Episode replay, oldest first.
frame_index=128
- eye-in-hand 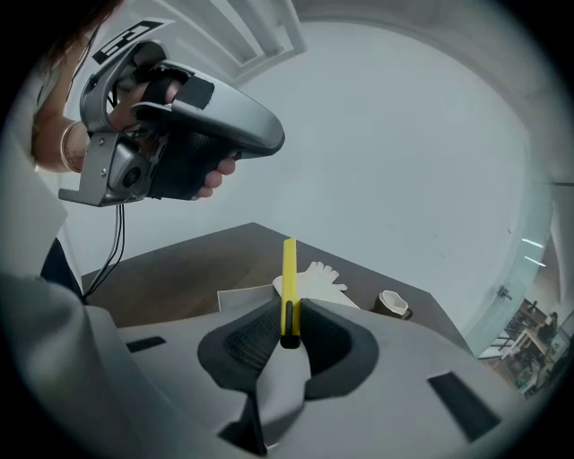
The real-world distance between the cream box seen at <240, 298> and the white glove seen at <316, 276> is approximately 18.9 cm.
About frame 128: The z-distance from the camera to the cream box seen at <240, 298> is 25.7 cm.
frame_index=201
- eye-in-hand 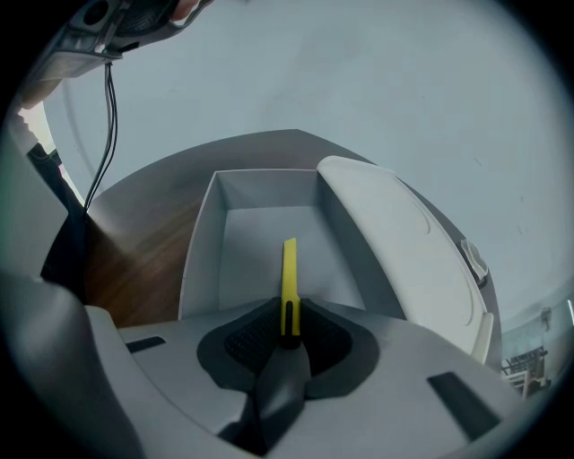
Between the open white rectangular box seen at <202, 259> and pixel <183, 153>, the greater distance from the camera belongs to pixel <183, 153>.
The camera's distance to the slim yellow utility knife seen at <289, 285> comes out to 11.5 cm.
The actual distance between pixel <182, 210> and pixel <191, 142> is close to 62.2 cm.
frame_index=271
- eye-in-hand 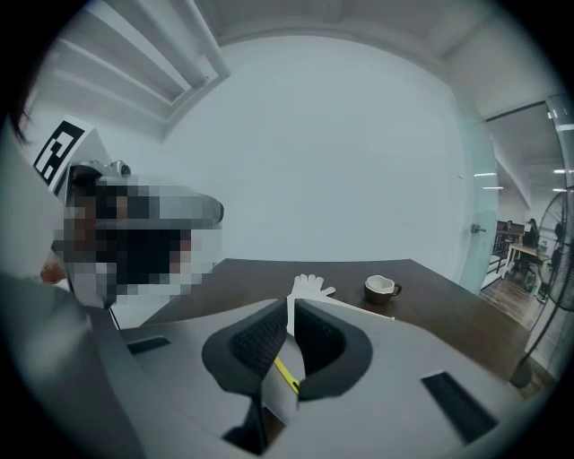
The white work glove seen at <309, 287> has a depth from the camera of 52.6 cm.
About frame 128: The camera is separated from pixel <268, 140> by 8.9 cm.
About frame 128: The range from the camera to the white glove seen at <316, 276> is 33.6 cm.
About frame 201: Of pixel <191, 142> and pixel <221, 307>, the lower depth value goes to pixel <221, 307>.
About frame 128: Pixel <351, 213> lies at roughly 67.6 cm from the camera.
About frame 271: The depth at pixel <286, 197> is 73.9 cm.
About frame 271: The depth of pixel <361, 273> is 61.6 cm.
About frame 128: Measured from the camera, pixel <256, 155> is 11.0 cm away.
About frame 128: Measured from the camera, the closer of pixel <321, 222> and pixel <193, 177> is pixel <193, 177>.
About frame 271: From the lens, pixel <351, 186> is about 71.2 cm away.
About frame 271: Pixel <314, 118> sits 65.7 cm from the camera.
